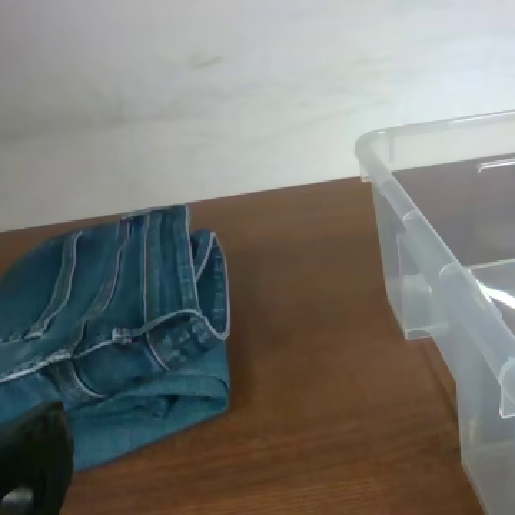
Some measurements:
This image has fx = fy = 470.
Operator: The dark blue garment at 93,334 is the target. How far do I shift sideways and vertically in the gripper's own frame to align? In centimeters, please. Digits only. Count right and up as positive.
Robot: [-13.6, -10.6]
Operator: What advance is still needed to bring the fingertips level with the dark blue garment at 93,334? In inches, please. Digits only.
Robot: 7.1
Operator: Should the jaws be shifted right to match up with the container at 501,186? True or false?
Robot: true
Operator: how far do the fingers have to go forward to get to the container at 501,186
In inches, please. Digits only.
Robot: 11.6
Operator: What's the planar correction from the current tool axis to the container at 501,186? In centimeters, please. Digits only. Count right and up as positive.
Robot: [16.3, -4.1]
